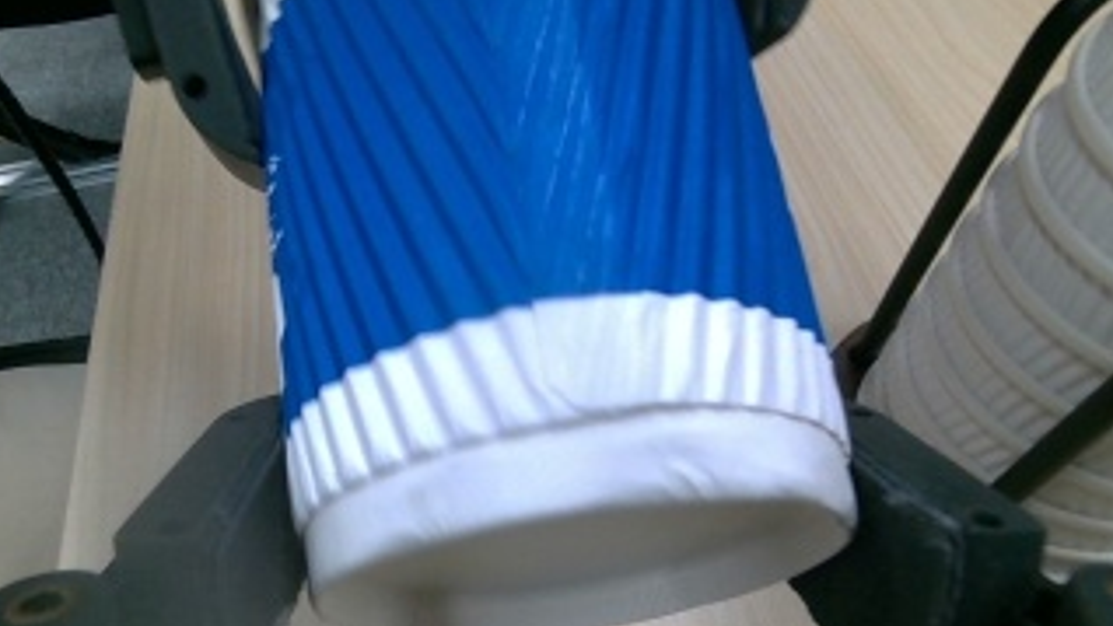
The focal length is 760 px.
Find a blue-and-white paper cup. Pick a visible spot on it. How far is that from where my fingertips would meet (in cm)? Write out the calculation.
Where the fingertips would meet: pixel (534, 441), depth ≈ 11.2 cm
Blue-and-white paper cup: pixel (565, 428), depth ≈ 6.0 cm
Forward = object depth − fingertip depth = 6.0 − 11.2 = -5.2 cm
Right of the fingertips ≈ -0.2 cm
Down from the fingertips ≈ -0.4 cm
Distance = √(forward² + right² + down²) = √((-5.2)² + (-0.2)² + (-0.4)²) = 5.2 cm
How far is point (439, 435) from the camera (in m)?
0.062
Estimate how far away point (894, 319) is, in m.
0.209
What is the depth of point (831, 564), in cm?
8.6
